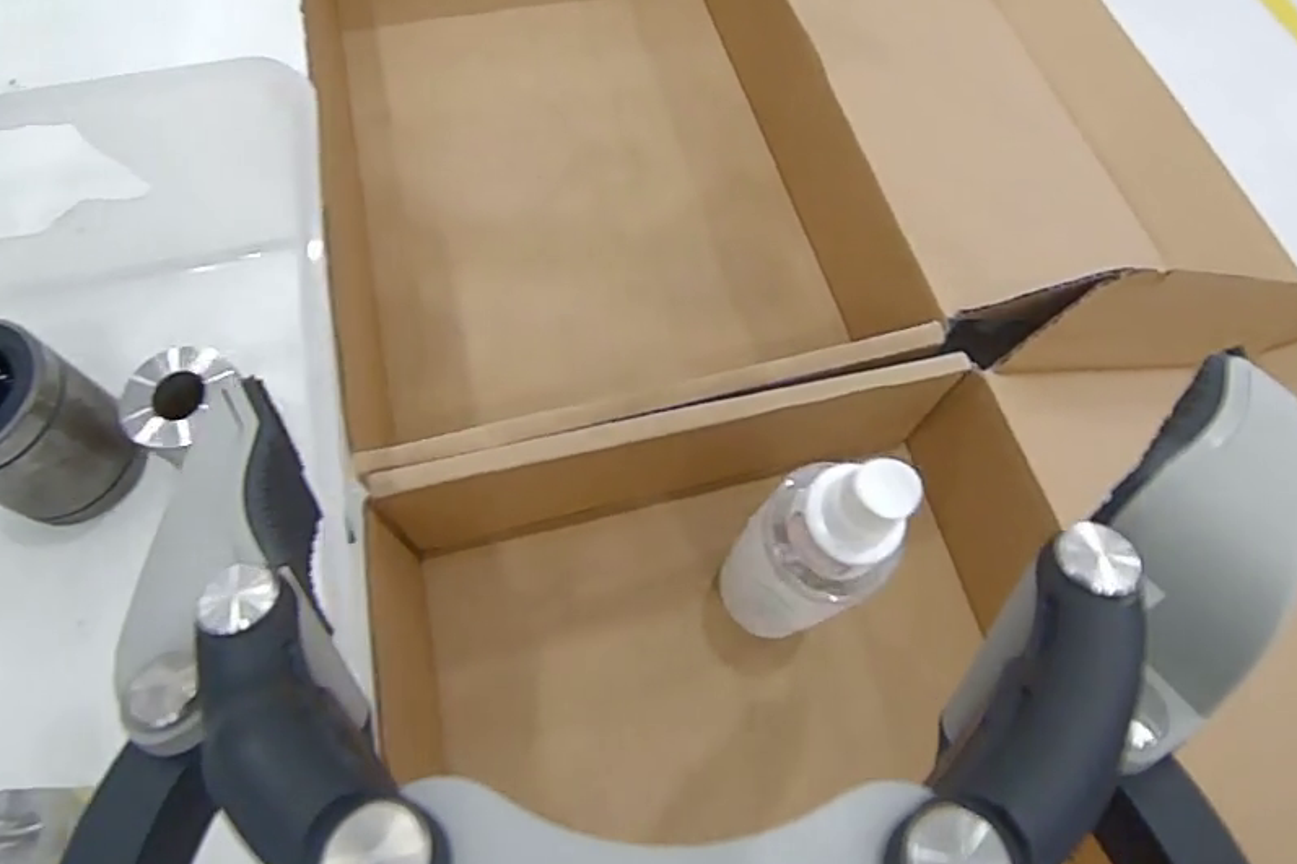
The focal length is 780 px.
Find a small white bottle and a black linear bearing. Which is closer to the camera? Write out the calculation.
Small white bottle: pixel (811, 554), depth ≈ 20.5 cm
Black linear bearing: pixel (2, 425), depth ≈ 23.4 cm
Compare the depths: 20.5 < 23.4
Answer: small white bottle
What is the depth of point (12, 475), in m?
0.246
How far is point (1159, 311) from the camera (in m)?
0.297
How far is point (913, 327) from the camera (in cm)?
28.7
